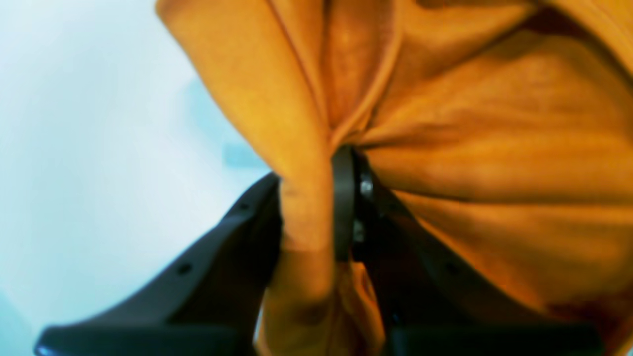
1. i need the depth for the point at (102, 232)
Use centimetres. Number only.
12.3
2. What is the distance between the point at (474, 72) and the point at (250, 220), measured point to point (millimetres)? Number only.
102
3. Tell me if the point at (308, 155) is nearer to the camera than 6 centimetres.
No.
